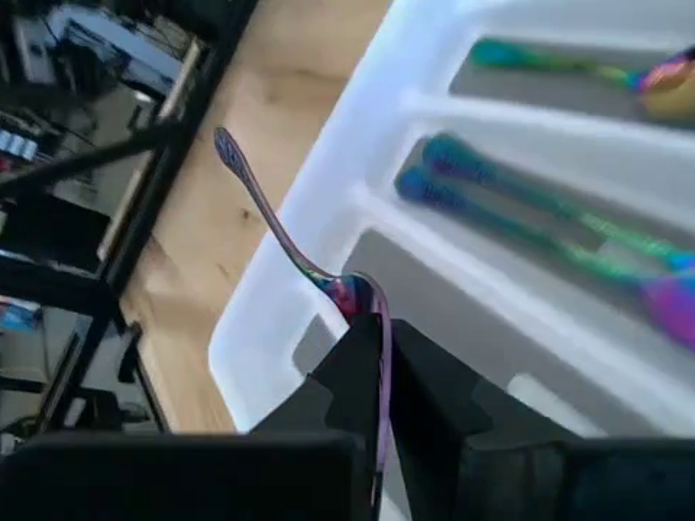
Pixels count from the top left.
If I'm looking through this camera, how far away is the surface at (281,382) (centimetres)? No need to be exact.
27

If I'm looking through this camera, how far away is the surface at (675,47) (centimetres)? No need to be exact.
17

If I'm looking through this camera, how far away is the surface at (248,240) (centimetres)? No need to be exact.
38

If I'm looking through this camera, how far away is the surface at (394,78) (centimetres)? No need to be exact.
25

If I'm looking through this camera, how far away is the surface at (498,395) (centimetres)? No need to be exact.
7

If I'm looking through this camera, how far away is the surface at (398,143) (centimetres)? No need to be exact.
27

